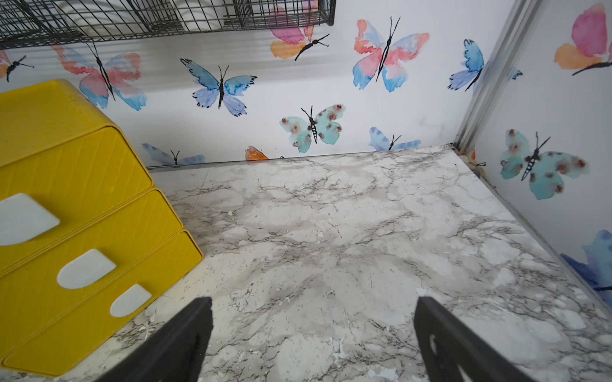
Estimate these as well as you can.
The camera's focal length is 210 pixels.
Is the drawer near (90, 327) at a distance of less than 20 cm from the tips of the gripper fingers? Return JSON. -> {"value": false}
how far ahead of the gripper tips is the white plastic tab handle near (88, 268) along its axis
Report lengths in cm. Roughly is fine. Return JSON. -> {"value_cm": 9}
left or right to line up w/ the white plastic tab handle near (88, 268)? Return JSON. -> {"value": "left"}
